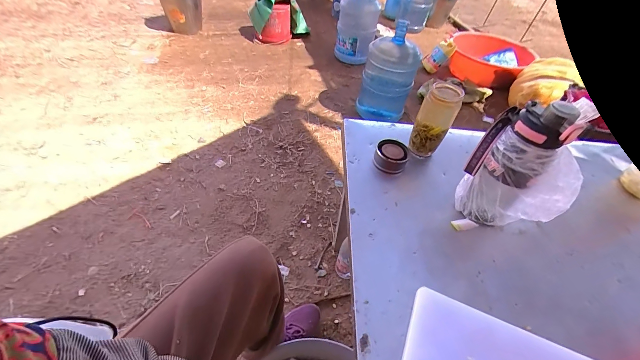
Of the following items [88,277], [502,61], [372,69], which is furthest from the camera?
[502,61]

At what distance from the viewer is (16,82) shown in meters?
1.56

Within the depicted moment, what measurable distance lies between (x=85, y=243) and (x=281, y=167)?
0.74m

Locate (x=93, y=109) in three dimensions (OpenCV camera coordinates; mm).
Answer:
(-1151, -359, 1482)

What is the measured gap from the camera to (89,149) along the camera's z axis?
1.27 metres

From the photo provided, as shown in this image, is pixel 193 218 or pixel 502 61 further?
pixel 502 61

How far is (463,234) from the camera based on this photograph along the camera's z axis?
0.51 meters

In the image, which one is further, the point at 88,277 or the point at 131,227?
the point at 131,227

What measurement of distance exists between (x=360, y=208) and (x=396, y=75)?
1.14 m

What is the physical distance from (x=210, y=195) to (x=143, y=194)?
0.802 feet

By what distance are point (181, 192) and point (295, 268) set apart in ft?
1.84

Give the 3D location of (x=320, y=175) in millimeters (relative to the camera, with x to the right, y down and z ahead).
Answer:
(1, -18, 1286)

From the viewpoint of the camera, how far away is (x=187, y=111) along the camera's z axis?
5.079 ft

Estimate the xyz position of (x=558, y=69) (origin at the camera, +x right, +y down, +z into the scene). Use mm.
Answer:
(1490, -689, 1821)

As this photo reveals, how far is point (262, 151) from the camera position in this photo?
1.36 metres

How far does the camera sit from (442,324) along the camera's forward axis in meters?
0.39

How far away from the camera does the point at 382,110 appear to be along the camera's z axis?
64.67 inches

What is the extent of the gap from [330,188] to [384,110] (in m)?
0.67

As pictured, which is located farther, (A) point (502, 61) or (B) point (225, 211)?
(A) point (502, 61)

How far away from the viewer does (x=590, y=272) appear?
1.561 ft

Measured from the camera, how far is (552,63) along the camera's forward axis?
1893 millimetres

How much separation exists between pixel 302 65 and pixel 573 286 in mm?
1880

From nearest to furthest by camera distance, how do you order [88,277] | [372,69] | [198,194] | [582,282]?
[582,282]
[88,277]
[198,194]
[372,69]
